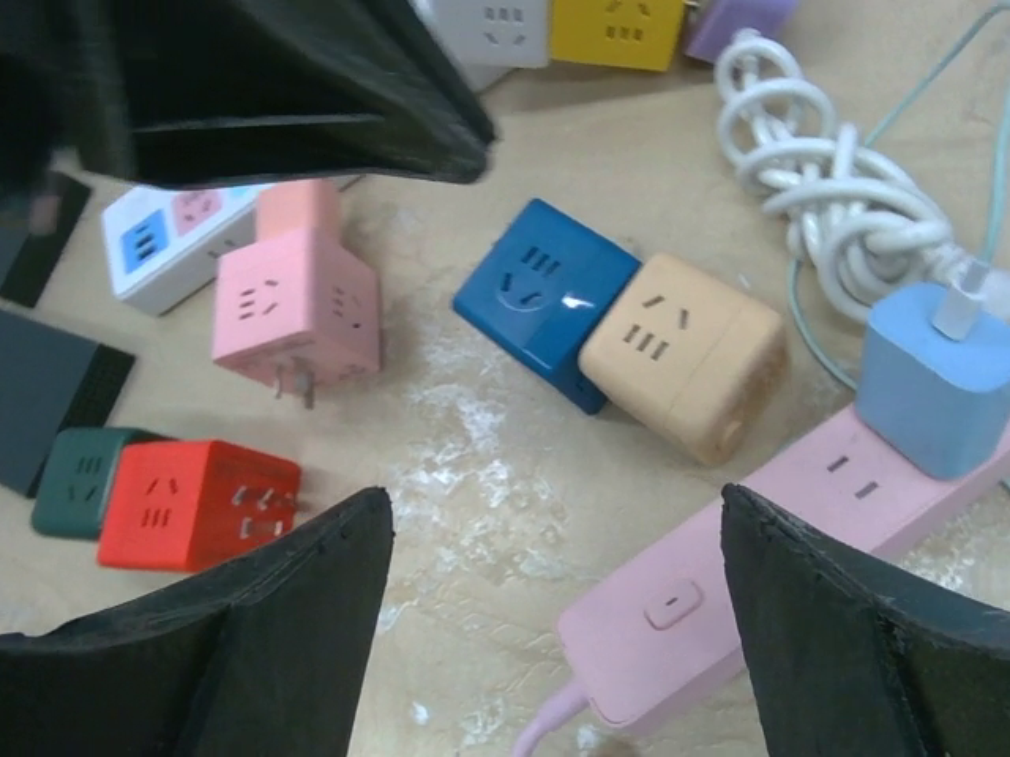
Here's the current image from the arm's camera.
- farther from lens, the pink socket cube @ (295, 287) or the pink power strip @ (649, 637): pink socket cube
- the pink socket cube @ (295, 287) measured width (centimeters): 8
